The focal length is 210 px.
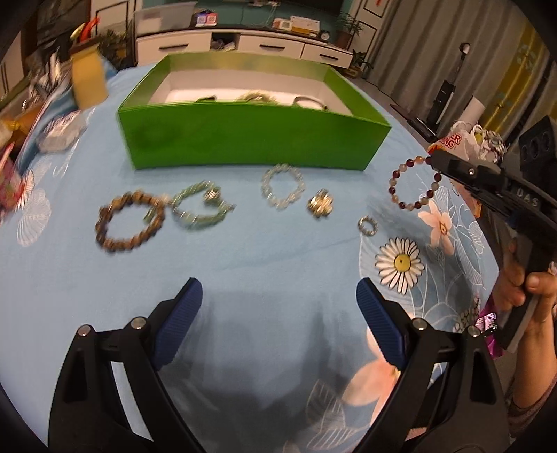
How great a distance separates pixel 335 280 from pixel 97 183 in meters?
0.254

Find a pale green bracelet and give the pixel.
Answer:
(200, 209)

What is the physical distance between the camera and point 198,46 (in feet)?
3.863

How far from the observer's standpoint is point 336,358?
0.429 feet

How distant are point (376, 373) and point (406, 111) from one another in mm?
2526

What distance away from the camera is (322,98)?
13.23 inches

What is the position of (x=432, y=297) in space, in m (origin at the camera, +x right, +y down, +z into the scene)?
(0.165, 0.082, 0.174)

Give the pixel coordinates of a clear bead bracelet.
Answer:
(283, 186)

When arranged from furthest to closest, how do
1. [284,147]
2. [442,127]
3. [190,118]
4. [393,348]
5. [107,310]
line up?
1. [442,127]
2. [284,147]
3. [190,118]
4. [107,310]
5. [393,348]

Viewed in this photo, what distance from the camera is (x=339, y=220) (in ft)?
0.664

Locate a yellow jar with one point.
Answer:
(88, 78)

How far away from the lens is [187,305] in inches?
3.60

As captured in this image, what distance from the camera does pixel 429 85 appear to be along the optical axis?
1457mm

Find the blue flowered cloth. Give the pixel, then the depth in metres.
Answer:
[279, 251], 0.171 metres

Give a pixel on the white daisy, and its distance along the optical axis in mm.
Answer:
(400, 265), 189 mm

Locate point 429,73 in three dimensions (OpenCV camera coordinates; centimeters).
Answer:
(156.8, -152.6, 139.0)

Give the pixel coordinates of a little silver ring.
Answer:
(368, 225)

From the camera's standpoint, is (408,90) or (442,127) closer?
(442,127)

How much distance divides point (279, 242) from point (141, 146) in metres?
0.155

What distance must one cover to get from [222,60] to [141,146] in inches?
8.41

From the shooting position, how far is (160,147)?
169 millimetres

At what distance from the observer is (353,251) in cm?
18.6
